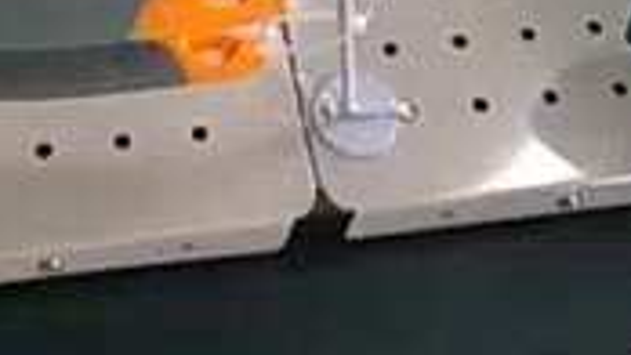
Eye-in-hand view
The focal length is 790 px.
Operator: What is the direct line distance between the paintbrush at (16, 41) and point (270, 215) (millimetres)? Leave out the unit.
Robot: 119
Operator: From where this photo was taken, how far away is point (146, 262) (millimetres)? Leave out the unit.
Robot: 289
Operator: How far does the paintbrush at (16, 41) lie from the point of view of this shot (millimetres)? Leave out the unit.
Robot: 198
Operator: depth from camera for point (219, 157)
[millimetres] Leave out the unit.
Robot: 290
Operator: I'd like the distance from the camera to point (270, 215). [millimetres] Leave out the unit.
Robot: 286
